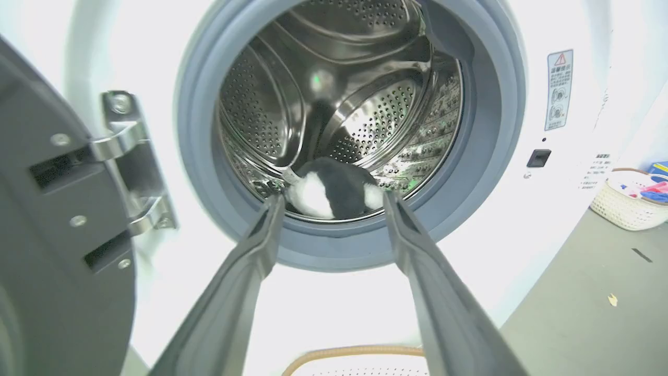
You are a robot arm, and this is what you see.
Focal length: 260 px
Q: Which has the larger depth value, point 601,236 or point 58,118? Reply in plain English.
A: Looking at point 601,236 and point 58,118, the one further back is point 601,236.
Q: What's the distance from my viewpoint to point 383,53? Round it. Reply in plain English.
A: The camera sees point 383,53 at a depth of 54 centimeters.
Q: Which sits in front relative to the camera, point 226,40 or point 515,82? Reply in plain English.
A: Of the two, point 226,40 and point 515,82, the one nearest the camera is point 226,40.
Q: what is distance between point 515,82 and point 601,236
Round it. Reply in plain English.
A: The distance separating point 515,82 and point 601,236 is roughly 108 centimeters.
